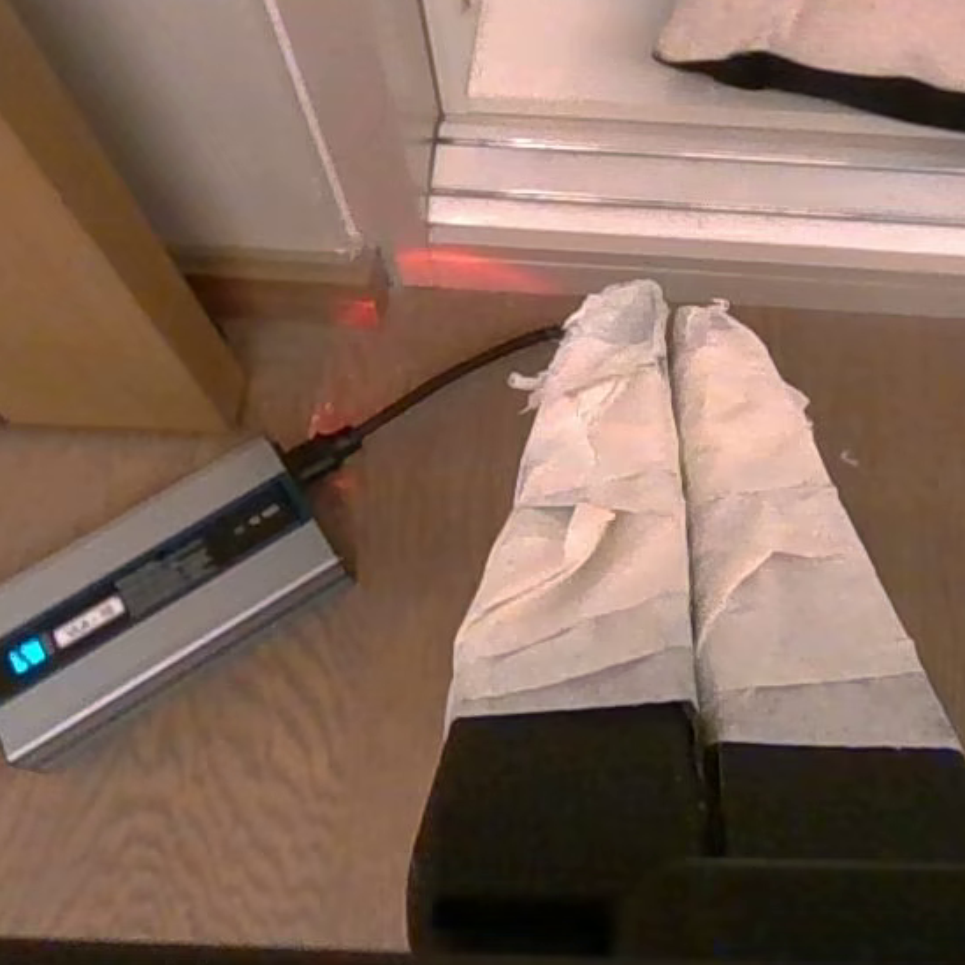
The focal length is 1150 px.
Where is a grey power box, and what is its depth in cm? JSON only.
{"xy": [213, 559], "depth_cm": 67.2}
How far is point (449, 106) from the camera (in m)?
0.787
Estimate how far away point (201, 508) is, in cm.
68.7
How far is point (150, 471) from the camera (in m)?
0.750
